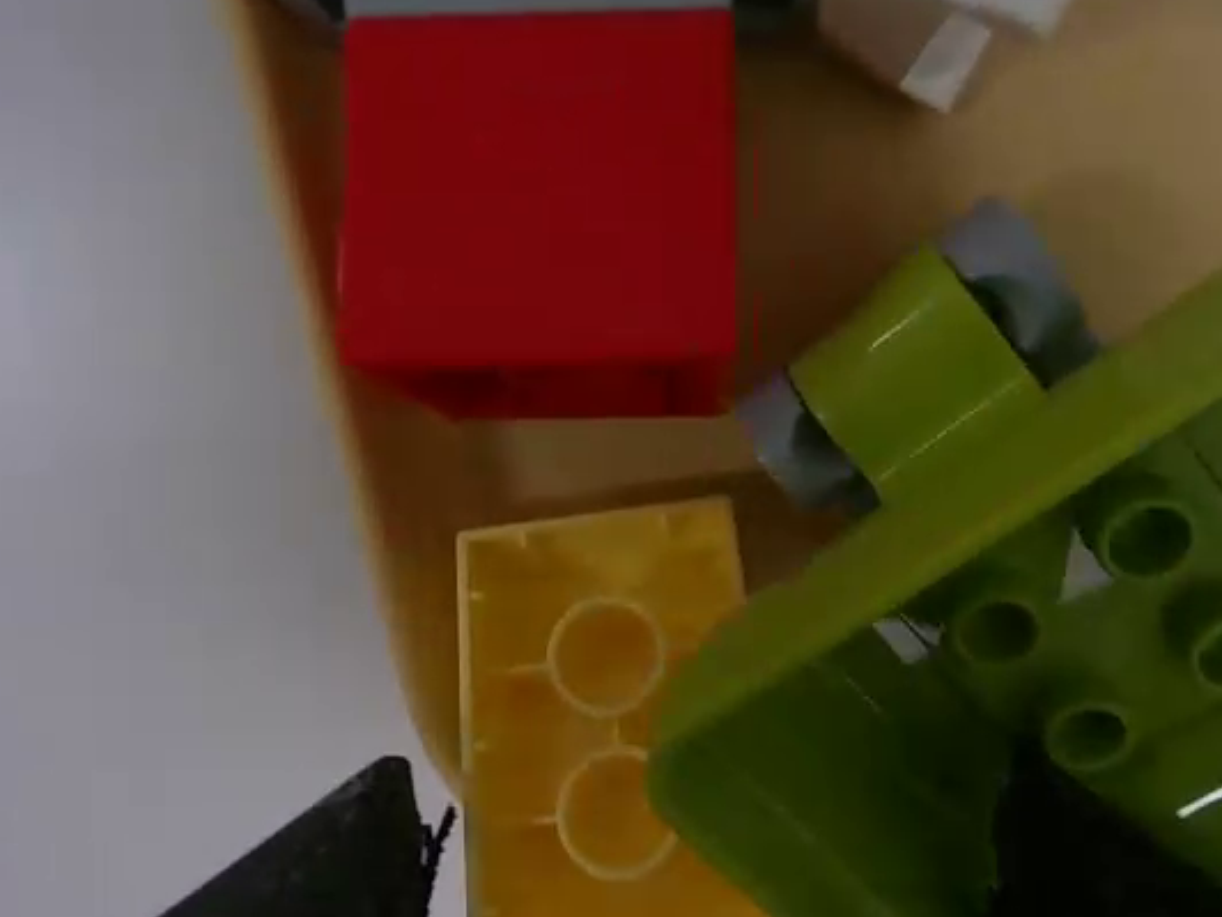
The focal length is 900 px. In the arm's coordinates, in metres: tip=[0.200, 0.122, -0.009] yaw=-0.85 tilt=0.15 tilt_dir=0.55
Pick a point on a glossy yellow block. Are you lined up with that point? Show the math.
Glossy yellow block: pixel (584, 607)
Spot straight below the gripper: (704, 810)
Offset right in the picture ~ -0.013 m
Offset up in the picture ~ 0.019 m
Picture right, in the arm's axes = (cos(yaw), sin(yaw)) = (cos(-0.85), sin(-0.85)) = (0.660, -0.751)
Picture up, in the arm's axes = (-sin(yaw), cos(yaw)) = (0.751, 0.660)
Move = offset right * picture right + offset up * picture up = -0.013 * (0.660, -0.751) + 0.019 * (0.751, 0.660) = (0.006, 0.022) m
Goal = tip + move = (0.200, 0.122) + (0.006, 0.022) = (0.206, 0.144) m
Distance to move = sqrt(0.006**2 + 0.022**2) = 0.023 m
Lined up (within 0.02 m)? 0.023 >= 0.02, so no
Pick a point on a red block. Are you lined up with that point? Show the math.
Red block: pixel (538, 198)
Spot straight below the gripper: (704, 810)
Offset right in the picture ~ -0.012 m
Offset up in the picture ~ 0.062 m
Picture right, in the arm's axes = (cos(yaw), sin(yaw)) = (cos(-0.85), sin(-0.85)) = (0.660, -0.751)
Picture up, in the arm's axes = (-sin(yaw), cos(yaw)) = (0.751, 0.660)
Move = offset right * picture right + offset up * picture up = -0.012 * (0.660, -0.751) + 0.062 * (0.751, 0.660) = (0.039, 0.050) m
Goal = tip + move = (0.200, 0.122) + (0.039, 0.050) = (0.239, 0.172) m
Distance to move = sqrt(0.039**2 + 0.050**2) = 0.063 m
Lined up (within 0.02 m)? 0.063 >= 0.02, so no
